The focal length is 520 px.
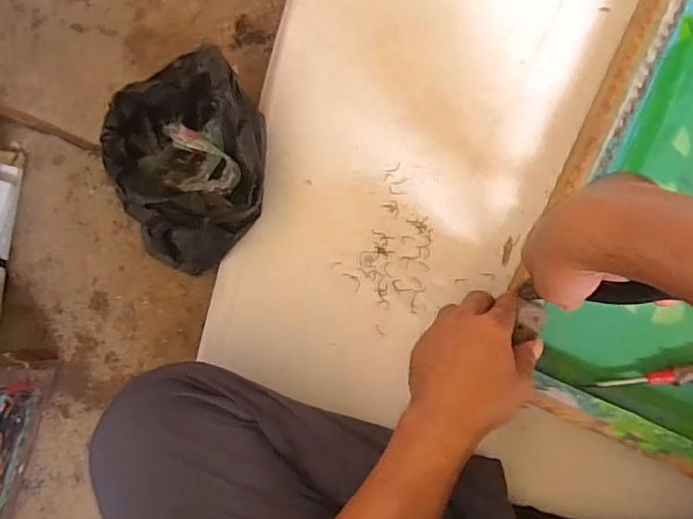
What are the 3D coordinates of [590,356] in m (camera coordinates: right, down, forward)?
(0.238, 0.096, 0.541)

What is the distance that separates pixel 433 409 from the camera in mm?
397

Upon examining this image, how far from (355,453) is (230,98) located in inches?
12.70

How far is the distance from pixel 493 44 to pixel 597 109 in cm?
11.9

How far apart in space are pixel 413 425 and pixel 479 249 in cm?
20.7

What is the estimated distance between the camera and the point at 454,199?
21.03 inches

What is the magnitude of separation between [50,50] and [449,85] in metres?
0.431

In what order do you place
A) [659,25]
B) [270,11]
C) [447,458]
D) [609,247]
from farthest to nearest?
[270,11]
[659,25]
[447,458]
[609,247]

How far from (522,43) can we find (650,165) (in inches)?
6.84

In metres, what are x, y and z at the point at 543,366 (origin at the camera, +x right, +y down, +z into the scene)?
(0.191, 0.105, 0.534)

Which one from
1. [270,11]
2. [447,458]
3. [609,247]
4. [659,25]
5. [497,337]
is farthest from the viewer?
[270,11]

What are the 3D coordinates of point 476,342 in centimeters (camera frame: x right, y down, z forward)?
(10.0, 6.5, 42.1)

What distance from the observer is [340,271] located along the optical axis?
528mm

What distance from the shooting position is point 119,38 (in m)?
0.545

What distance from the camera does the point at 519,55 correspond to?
54.0 cm

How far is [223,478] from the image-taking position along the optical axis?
1.272ft

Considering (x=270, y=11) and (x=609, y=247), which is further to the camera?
(x=270, y=11)

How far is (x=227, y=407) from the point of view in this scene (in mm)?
402

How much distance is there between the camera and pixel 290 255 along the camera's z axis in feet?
1.733

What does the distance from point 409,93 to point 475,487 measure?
377 millimetres

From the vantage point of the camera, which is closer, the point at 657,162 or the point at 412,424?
the point at 412,424

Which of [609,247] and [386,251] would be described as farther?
[386,251]

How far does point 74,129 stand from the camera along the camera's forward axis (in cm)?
55.0
